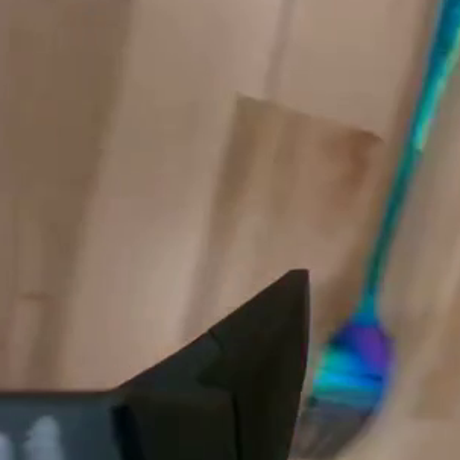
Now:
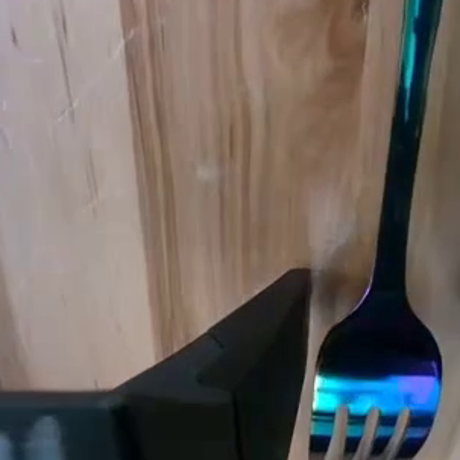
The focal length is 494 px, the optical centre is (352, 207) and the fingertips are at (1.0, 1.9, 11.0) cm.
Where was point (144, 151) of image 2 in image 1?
[220, 207]
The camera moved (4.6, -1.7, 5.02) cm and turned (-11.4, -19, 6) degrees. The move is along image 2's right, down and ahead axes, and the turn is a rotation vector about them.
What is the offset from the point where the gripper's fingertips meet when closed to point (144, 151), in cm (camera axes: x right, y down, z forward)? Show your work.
Match in image 1: (220, 207)
Lens distortion: small
With the camera's turn undone = (220, 207) rotated by (11.4, 19, -6) degrees = (382, 113)
Parallax in x = 382 - 144 = 238 px
Pixels from centre = 382 - 352 = 30 px
Depth = (focal length × move right - pixels from centre × move ahead) / parallax = (494 × 4.6 - 30 × 5.02) / 238 = (2272.4 - 150.6) / 238 = 2121.8 / 238 = 8.9 cm
Right of the camera = (x - centre x) × depth / focal length = (144 - 352) × 8.9 / 494 = -3.7 cm
Down from the camera = (y - centre y) × depth / focal length = (151 - 207) × 8.9 / 494 = -1.0 cm
Offset = (right, down, depth) - fingertips = (-3.7, -1.0, 8.9) - (1.0, 1.9, 11.0) = (-4.7, -2.9, -2.1) cm
Between the fingers? no
